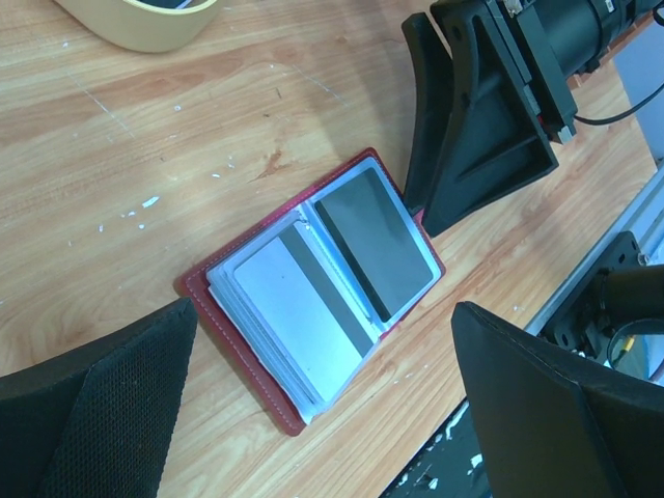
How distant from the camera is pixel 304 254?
24.8 cm

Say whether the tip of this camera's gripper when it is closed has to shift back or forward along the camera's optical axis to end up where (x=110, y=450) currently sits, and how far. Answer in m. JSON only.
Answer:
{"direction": "back", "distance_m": 0.057}

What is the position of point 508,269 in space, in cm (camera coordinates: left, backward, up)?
(-14.5, -37.0, -1.7)

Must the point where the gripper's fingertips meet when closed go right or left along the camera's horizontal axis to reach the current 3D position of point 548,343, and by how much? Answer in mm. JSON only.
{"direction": "right", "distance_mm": 54}

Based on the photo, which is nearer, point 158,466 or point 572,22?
point 158,466

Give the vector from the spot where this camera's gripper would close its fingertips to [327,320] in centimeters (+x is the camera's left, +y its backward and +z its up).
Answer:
(0.0, -9.8, -1.9)

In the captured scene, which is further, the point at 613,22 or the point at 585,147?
the point at 585,147

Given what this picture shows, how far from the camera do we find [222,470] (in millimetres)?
219

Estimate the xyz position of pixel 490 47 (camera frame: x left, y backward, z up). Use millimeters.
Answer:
(-77, -219, 98)

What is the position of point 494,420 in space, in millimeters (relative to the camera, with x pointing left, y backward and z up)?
(-42, -114, -44)

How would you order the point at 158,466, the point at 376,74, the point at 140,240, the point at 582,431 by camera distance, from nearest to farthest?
the point at 582,431
the point at 158,466
the point at 140,240
the point at 376,74

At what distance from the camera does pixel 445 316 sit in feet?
1.051

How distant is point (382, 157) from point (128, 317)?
193 mm

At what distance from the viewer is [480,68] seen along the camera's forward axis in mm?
227

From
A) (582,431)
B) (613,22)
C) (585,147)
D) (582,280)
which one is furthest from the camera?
(585,147)

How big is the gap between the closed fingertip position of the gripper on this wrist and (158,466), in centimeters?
6.6

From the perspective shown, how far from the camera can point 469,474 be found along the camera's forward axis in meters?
0.309

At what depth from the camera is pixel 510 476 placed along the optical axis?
10.4 cm

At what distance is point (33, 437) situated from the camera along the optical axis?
0.068m

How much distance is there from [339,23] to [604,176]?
1.146 feet

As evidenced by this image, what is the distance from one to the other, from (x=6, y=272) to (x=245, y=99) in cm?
15.0

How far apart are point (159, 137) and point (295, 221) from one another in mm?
83

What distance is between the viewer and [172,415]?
12.9cm

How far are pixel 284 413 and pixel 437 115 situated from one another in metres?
0.198

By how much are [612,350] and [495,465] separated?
0.376m

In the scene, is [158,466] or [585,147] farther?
[585,147]

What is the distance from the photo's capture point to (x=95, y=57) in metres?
0.218
